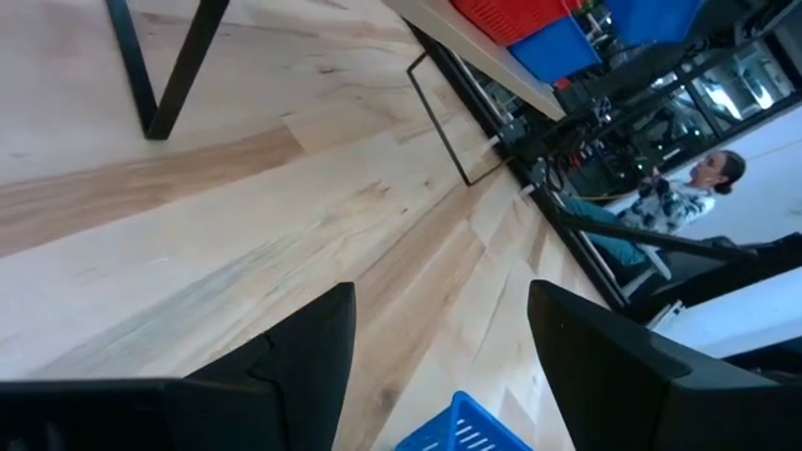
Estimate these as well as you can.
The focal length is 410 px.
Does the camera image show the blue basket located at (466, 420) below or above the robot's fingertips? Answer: Below
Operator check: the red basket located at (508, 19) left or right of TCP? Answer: Right
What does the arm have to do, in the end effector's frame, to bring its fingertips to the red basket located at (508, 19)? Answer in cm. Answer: Right: 7.2 cm / up: 10.4 cm / forward: 26.6 cm
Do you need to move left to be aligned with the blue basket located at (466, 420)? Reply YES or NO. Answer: NO
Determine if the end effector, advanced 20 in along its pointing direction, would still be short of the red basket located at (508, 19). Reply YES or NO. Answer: NO
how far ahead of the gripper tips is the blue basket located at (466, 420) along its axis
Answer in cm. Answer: 8.6 cm
